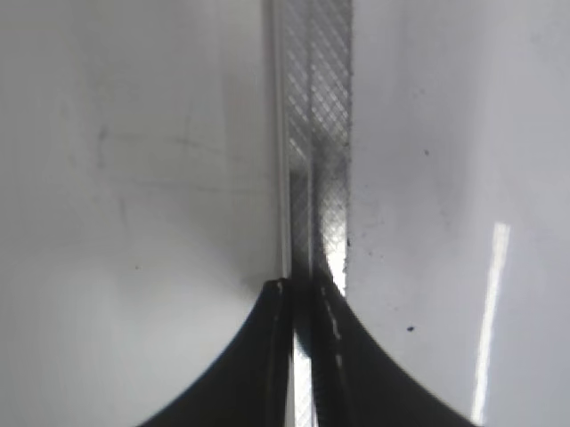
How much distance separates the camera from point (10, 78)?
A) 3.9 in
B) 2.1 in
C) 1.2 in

A

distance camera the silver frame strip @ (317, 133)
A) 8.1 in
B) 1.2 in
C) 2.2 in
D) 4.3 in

D

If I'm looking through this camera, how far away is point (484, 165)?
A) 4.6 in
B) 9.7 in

A

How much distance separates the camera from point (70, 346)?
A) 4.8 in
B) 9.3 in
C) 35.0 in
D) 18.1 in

A

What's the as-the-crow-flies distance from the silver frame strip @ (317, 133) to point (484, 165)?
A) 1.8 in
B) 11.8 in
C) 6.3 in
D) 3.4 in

A

